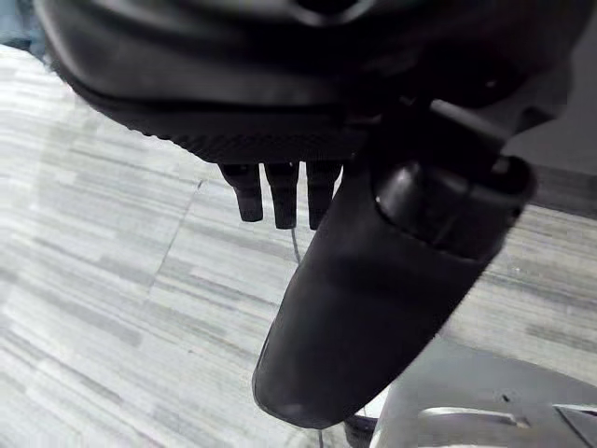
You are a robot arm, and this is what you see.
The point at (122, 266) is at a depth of 68.8cm.
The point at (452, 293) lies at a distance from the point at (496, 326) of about 62.0cm.
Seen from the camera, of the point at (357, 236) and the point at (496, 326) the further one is the point at (496, 326).
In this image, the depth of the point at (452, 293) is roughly 6.2cm.
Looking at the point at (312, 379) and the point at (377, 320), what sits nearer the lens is the point at (377, 320).
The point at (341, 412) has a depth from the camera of 9.8cm.
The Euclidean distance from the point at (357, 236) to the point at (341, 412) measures 7.2cm.
